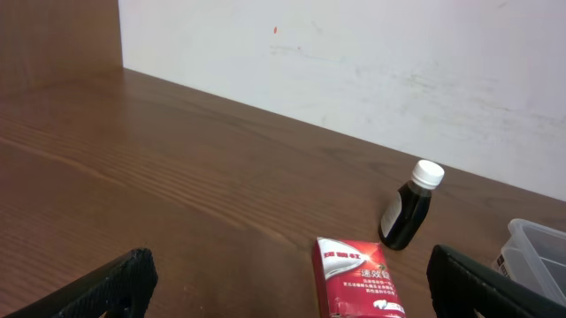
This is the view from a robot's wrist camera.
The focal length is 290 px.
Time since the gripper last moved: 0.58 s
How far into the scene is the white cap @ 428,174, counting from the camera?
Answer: Approx. 30.8 cm
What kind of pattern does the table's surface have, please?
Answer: A wood-grain pattern
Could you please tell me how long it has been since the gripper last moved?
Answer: 0.58 s
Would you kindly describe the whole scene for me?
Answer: A brown wooden-looking table fills most of the view, with a plain pale wall behind it. Towards the right are a red package with white markings, a dark bottle with a white top and the edge of a greyish container. Two dark gripper fingers reach in from the lower left and lower right.
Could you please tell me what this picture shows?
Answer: It shows a brown wood-grain tabletop with a red package, a dark bottle with a white lid and part of a clear or greyish container, seen between two dark gripper fingers.
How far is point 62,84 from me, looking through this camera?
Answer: Approx. 54.8 cm
